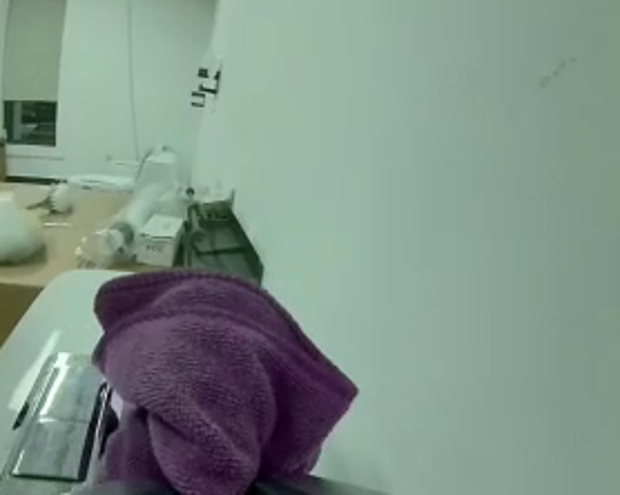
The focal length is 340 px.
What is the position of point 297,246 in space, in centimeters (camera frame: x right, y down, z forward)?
(-1.2, -0.1, 34.8)

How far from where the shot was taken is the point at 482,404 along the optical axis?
0.411ft

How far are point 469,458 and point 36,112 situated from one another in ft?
14.33

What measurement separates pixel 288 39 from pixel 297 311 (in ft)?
1.35

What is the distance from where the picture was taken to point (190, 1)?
10.123 ft

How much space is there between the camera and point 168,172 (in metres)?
1.96

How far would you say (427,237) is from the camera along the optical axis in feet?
0.59

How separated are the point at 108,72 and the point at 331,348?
4003 mm

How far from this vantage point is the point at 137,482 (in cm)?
7.3

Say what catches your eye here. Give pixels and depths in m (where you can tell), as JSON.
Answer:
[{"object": "big plain white wall", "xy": [587, 183]}, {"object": "crumpled purple cloth", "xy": [212, 373], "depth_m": 0.092}]

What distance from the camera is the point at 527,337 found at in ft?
0.38

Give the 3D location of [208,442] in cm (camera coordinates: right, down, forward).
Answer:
(-2.7, 5.4, 8.0)

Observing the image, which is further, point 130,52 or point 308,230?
point 130,52

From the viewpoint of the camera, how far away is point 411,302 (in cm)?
18.0

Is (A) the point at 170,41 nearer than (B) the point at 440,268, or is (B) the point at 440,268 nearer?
(B) the point at 440,268

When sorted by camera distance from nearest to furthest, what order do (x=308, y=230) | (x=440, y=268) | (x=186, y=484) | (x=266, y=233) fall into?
(x=186, y=484), (x=440, y=268), (x=308, y=230), (x=266, y=233)

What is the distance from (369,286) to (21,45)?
449.4cm

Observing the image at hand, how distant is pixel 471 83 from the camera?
0.16 m
